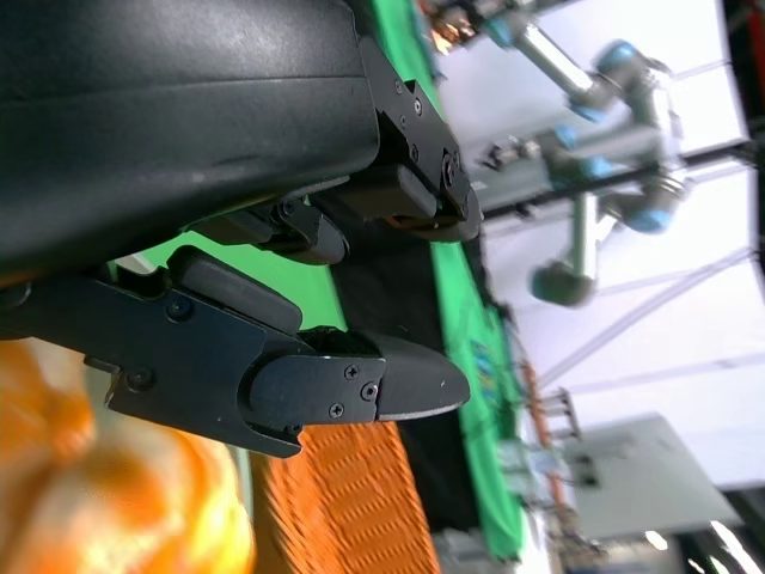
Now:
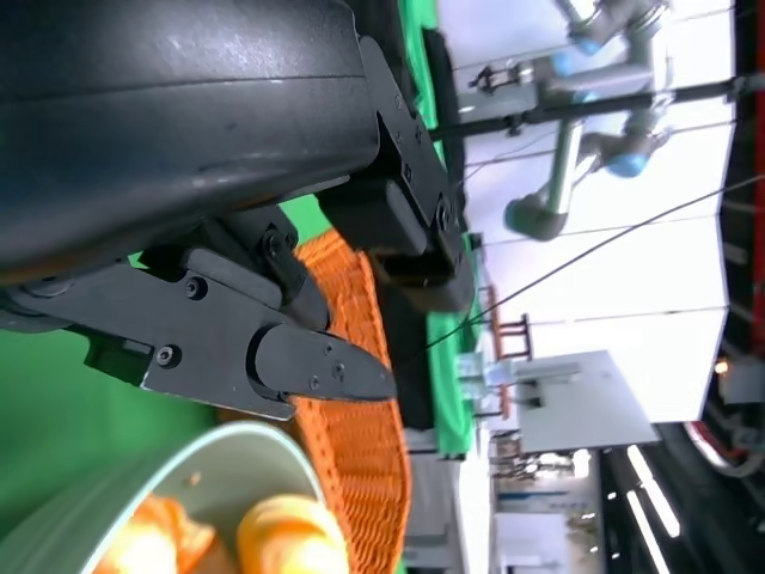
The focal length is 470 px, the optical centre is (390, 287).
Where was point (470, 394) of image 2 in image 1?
[515, 485]
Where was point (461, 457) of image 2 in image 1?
[515, 557]
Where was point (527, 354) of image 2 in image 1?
[574, 435]
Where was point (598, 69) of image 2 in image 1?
[603, 136]
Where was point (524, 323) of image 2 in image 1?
[565, 402]
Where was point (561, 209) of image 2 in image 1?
[588, 272]
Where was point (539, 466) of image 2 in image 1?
[610, 542]
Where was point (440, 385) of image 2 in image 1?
[482, 479]
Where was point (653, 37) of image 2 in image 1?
[653, 95]
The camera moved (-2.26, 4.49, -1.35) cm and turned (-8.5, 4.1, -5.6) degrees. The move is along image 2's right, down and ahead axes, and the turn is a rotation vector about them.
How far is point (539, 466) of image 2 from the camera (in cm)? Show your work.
Same point in image 1: (610, 542)
Lens distortion: small
Without the rotation = (610, 542) rotated by (8.5, -4.1, 5.6) degrees = (537, 469)
Disparity in y = 469 - 466 = 3 px, too small to triangulate
Depth ~ 500.2 cm
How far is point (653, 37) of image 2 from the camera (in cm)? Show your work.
Same point in image 1: (653, 95)
Lens distortion: small
Without the rotation = (653, 95) rotated by (8.5, -4.1, 5.6) degrees = (648, 44)
Disparity in y = 44 - 37 = 7 px, too small to triangulate
Depth ~ 144.3 cm
